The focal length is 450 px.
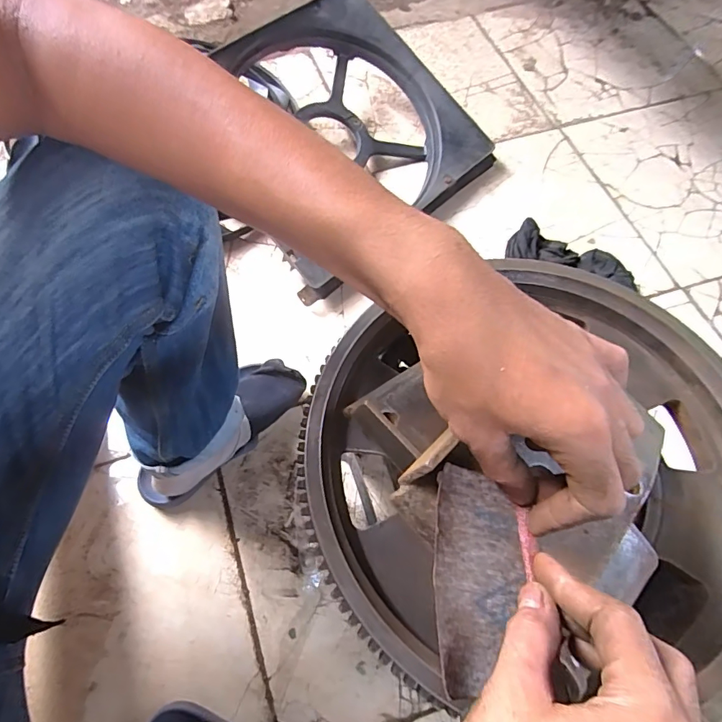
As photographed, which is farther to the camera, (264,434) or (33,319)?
(264,434)

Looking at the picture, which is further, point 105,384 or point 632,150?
point 632,150

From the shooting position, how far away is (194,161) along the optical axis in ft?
0.654

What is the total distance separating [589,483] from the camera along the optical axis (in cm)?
20.3

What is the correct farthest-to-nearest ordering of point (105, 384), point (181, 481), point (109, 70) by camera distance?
point (181, 481)
point (105, 384)
point (109, 70)

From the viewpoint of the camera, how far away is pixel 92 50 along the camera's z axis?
0.183 meters

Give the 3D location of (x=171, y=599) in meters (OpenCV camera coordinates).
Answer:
(-0.249, 0.308, 0.563)

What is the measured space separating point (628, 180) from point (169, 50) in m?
0.957

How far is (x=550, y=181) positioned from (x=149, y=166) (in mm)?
860

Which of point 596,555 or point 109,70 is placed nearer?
point 109,70

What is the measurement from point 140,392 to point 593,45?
4.103ft

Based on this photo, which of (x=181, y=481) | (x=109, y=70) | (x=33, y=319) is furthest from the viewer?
(x=181, y=481)

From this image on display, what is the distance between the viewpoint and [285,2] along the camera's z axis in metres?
1.133

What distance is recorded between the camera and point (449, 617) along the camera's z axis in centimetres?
21.5

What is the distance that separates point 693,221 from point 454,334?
36.23 inches

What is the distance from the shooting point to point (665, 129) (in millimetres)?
974

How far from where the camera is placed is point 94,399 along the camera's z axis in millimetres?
293

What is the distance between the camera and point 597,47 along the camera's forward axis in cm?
107.4

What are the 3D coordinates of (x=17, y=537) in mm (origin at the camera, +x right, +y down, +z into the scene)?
(-244, 125, 295)

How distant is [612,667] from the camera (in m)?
0.178

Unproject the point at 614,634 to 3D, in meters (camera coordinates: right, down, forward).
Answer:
(0.097, 0.107, 0.188)

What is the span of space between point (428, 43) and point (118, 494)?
3.744ft

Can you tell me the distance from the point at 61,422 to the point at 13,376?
1.76 inches
